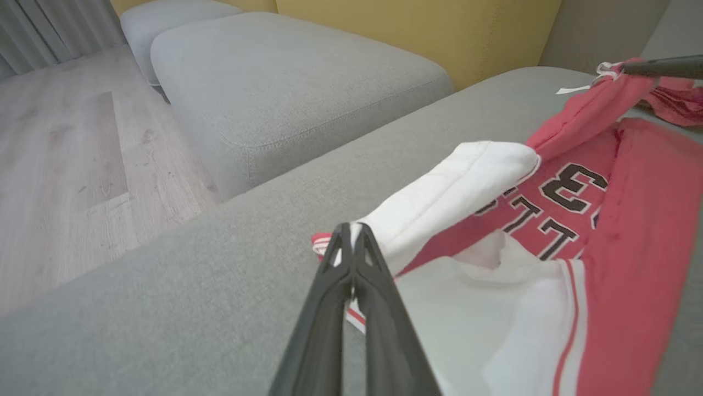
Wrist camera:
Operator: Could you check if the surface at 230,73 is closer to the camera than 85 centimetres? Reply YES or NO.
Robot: YES
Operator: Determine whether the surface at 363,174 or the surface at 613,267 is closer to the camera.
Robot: The surface at 613,267
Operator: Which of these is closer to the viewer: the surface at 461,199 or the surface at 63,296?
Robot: The surface at 461,199
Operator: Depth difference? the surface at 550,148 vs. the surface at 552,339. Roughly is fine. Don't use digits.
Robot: Eight centimetres
